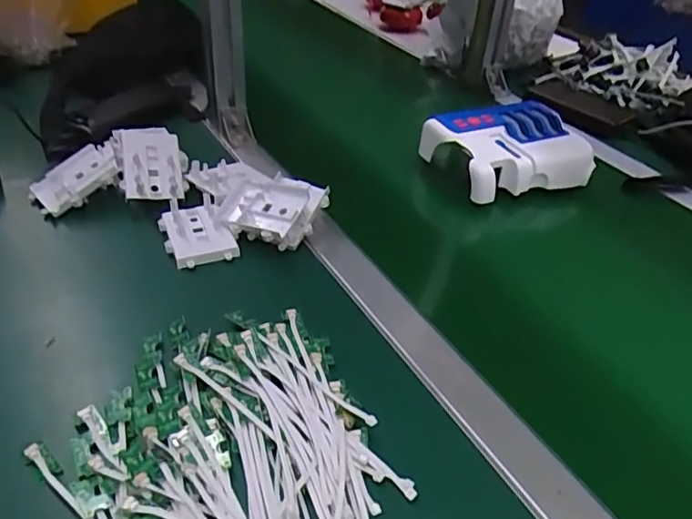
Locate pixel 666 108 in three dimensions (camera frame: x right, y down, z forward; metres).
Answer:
(0.463, -0.218, 0.833)

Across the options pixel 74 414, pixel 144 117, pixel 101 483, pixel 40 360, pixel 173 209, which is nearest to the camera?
pixel 101 483

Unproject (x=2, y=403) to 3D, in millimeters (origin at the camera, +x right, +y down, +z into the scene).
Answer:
(-250, 105, 419)

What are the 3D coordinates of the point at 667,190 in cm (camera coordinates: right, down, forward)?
(39.2, -8.4, 70.2)

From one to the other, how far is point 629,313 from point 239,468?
0.660 metres

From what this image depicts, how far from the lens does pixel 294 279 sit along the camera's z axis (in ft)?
1.862

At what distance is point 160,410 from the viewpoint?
0.407 meters

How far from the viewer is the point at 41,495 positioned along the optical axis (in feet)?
1.191

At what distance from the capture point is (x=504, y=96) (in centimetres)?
86.2

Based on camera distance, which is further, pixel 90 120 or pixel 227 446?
pixel 90 120

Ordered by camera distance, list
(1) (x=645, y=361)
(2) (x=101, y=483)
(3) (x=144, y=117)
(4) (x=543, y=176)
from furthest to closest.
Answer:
(1) (x=645, y=361)
(3) (x=144, y=117)
(4) (x=543, y=176)
(2) (x=101, y=483)

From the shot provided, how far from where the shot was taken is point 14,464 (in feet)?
1.240

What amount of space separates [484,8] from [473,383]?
0.525 m

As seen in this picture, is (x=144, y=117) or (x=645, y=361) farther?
(x=645, y=361)

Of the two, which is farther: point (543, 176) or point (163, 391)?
point (543, 176)

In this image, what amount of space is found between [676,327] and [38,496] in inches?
32.89

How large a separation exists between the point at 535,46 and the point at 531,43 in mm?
13

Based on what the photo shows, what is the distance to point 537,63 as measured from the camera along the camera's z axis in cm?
96.1

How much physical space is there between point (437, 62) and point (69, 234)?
0.614 m

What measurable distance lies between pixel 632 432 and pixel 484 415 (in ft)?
1.488

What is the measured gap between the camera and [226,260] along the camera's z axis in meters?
0.550

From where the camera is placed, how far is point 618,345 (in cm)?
86.4

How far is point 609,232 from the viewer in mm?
743
